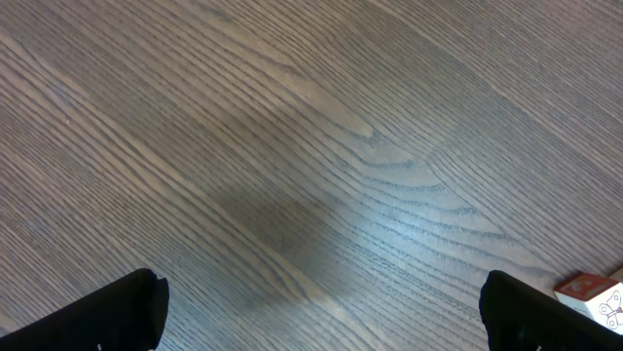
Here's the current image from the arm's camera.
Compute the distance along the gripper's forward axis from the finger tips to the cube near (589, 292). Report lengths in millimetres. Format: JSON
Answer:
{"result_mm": 95}
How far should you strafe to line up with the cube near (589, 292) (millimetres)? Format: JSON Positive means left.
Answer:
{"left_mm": -199}
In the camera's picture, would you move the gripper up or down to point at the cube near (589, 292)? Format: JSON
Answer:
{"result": "down"}
